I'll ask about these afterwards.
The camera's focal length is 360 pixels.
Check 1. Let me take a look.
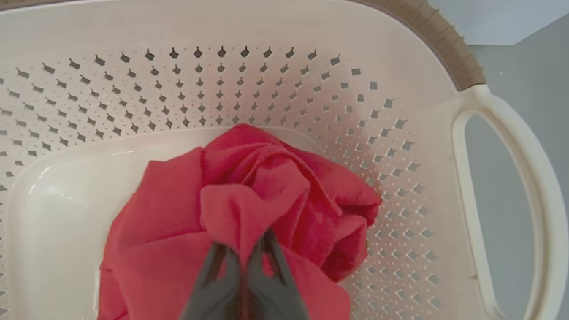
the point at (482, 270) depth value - 16 cm.
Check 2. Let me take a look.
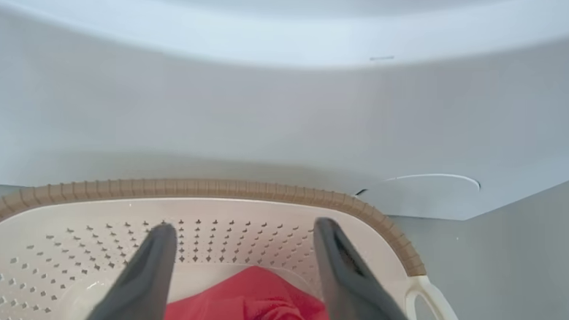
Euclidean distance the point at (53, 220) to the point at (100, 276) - 9 cm.
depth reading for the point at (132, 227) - 23 cm.
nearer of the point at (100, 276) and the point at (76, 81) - The point at (76, 81).
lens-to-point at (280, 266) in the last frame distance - 31 cm.
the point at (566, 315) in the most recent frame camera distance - 41 cm.
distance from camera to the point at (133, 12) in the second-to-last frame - 14 cm.
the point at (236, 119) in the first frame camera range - 24 cm.
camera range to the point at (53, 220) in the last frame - 20 cm.
